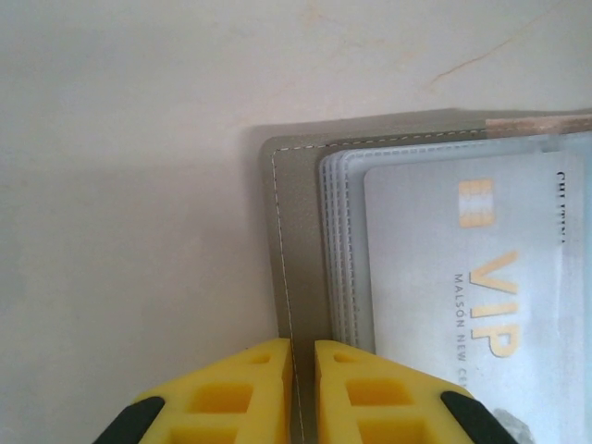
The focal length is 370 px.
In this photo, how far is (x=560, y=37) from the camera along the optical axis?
4.01 inches

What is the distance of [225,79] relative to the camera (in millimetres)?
90

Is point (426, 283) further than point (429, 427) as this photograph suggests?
Yes

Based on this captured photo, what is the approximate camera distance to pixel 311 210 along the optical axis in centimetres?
9.1

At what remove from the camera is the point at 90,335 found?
88mm

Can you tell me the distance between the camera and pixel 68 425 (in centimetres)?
8.8

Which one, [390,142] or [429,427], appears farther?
[390,142]

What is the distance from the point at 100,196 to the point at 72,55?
0.111 feet

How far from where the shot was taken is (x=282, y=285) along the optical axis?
92 millimetres

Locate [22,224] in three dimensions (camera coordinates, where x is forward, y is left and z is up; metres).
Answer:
(0.085, 0.064, -0.001)

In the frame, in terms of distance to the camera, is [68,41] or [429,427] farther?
[68,41]

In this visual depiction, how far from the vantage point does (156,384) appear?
0.090 meters

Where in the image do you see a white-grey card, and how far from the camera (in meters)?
(462, 305), 0.088 meters

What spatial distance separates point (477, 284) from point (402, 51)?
0.063 m

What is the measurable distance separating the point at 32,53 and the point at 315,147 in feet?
0.229

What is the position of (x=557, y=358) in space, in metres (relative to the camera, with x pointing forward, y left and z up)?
(0.093, -0.067, -0.035)

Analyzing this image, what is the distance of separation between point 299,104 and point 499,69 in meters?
0.057

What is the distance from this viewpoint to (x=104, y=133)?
3.40 inches
